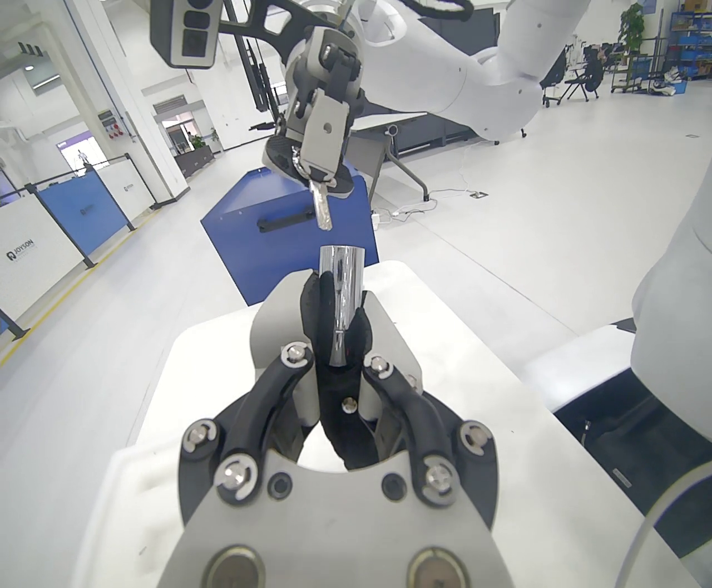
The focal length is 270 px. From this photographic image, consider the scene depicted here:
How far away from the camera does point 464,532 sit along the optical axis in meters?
0.05

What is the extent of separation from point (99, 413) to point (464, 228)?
8.443 feet

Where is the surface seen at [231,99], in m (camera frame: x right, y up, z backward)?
(-2.460, 4.490, -5.770)

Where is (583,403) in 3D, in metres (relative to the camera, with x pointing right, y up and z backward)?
(0.537, -0.230, -0.556)

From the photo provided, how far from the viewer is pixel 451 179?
2.88 metres

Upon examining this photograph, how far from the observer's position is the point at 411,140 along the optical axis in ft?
13.18

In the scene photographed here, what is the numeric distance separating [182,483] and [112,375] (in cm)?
207.9

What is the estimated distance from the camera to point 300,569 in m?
0.05

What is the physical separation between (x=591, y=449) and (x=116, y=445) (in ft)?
5.70

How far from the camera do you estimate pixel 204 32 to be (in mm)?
158

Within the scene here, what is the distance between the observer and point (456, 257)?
5.639 ft

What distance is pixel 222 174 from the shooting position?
5.96 meters

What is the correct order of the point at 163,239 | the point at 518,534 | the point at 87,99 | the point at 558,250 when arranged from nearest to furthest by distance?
the point at 518,534 → the point at 558,250 → the point at 163,239 → the point at 87,99

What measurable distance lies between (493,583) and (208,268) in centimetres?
275.9

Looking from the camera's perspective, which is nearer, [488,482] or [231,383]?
[488,482]

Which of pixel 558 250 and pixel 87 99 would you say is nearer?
pixel 558 250

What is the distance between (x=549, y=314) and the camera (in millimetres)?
1199
